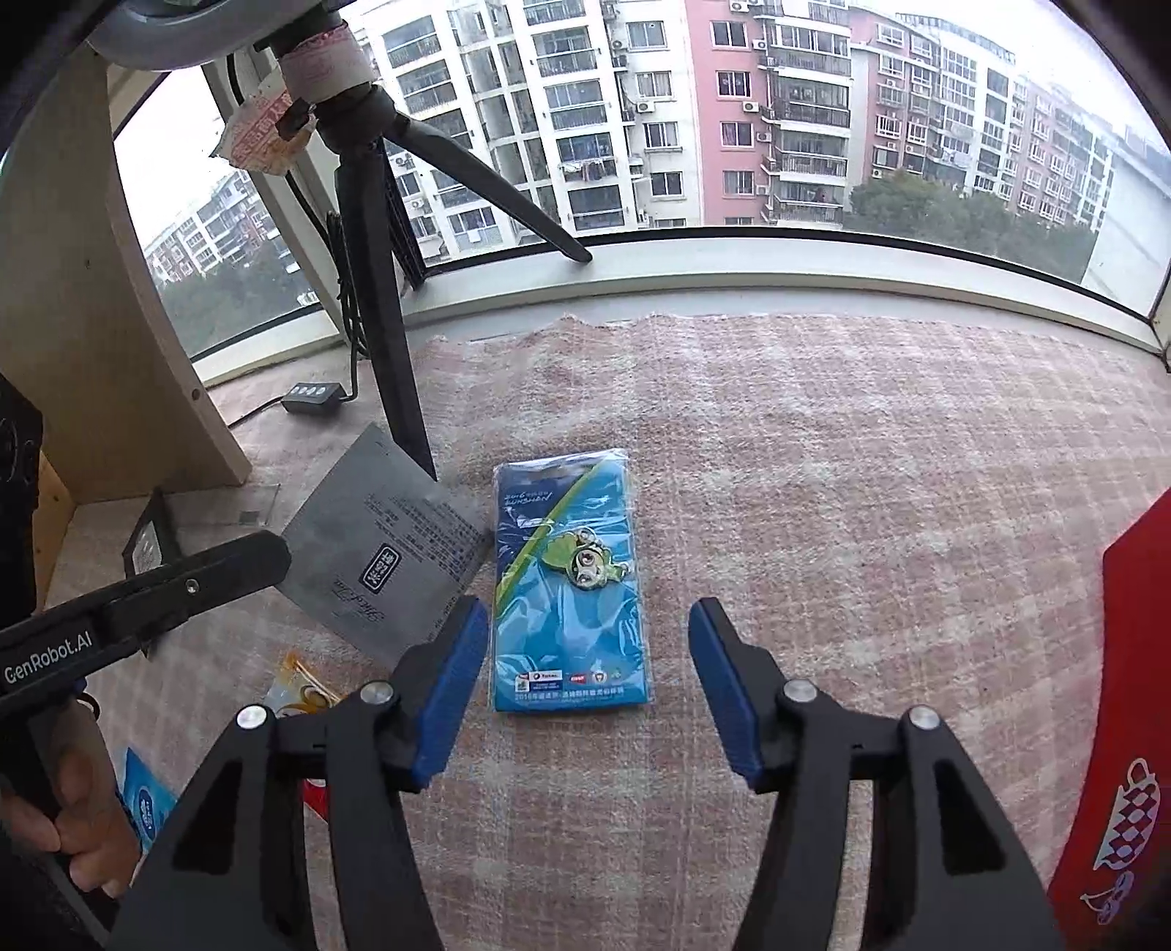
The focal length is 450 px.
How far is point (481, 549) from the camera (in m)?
0.185
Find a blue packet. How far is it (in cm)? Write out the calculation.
Location: (571, 586)
Opposite edges: (496, 588), (637, 577)
Apparent size = √((637 − 496)² + (588 − 577)²) = 141 px
Physical size ≈ 5.5 cm
Distance from the camera = focal length × physical size ÷ apparent size = 450 × 5.5 ÷ 141 = 17.6 cm
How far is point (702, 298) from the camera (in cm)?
26.0
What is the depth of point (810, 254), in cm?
25.0
